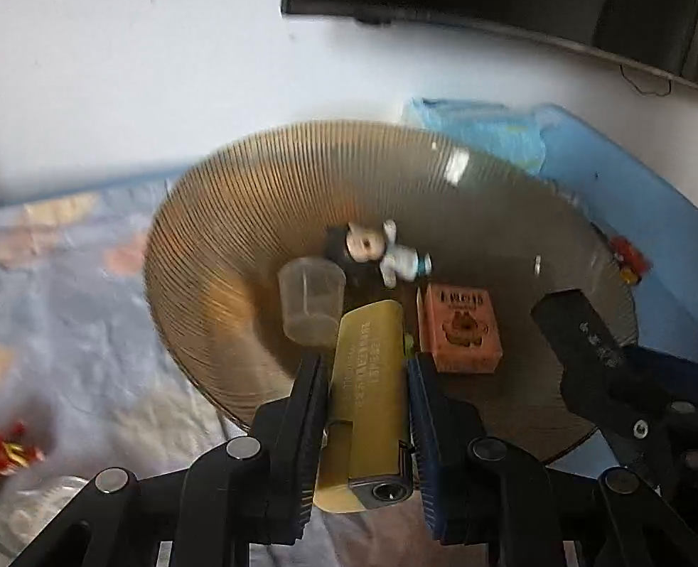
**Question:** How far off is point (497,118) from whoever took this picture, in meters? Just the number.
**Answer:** 0.392

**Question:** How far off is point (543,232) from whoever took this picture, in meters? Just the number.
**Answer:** 0.276

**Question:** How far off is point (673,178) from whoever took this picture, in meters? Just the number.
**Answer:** 0.836

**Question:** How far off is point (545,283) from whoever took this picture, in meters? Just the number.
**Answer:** 0.262

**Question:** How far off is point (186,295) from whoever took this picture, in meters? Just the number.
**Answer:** 0.210

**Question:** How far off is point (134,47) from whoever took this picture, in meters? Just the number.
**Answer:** 0.271

